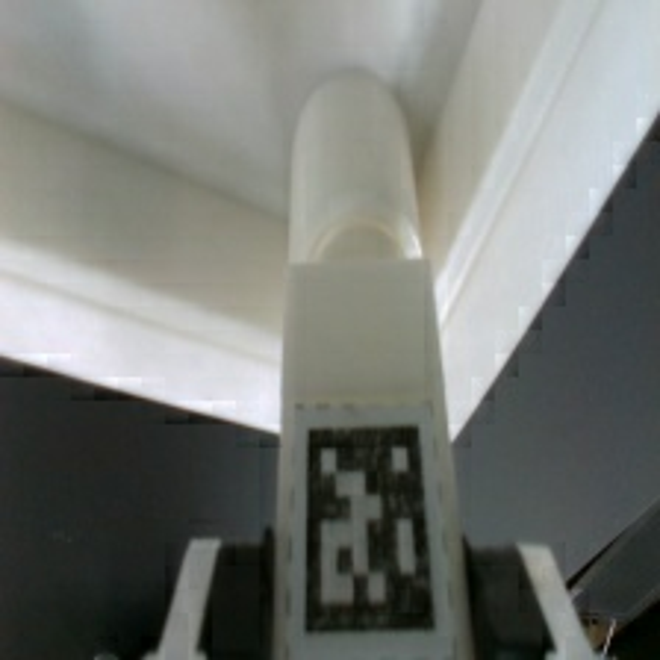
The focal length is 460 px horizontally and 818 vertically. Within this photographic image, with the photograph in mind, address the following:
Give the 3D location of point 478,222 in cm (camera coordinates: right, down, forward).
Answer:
(3.3, -1.3, 10.7)

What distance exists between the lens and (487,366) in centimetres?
13.2

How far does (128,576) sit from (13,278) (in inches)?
7.53

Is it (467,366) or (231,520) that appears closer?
(467,366)

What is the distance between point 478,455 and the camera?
0.21 metres

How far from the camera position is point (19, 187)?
11.2cm

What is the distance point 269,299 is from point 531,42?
7.1 cm

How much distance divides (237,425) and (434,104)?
117 millimetres

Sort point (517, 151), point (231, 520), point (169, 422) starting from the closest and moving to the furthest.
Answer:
point (517, 151) → point (169, 422) → point (231, 520)

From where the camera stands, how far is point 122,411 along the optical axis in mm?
194

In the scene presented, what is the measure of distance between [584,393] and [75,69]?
0.19 m

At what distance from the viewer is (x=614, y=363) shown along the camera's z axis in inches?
7.11

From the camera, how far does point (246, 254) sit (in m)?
0.13

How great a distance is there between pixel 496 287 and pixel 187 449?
0.474 feet

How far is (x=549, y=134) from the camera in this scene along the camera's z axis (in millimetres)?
96

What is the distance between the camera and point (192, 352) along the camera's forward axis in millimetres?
125

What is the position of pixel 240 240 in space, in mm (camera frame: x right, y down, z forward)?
(-26, -13, 129)

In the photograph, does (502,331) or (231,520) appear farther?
(231,520)

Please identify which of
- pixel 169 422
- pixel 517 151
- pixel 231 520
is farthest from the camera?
pixel 231 520

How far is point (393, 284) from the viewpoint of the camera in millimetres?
81

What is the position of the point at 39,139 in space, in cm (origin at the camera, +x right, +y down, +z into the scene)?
(-7.4, -2.6, 11.8)

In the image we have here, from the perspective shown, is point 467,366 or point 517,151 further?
point 467,366

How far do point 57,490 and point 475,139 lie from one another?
8.56 inches
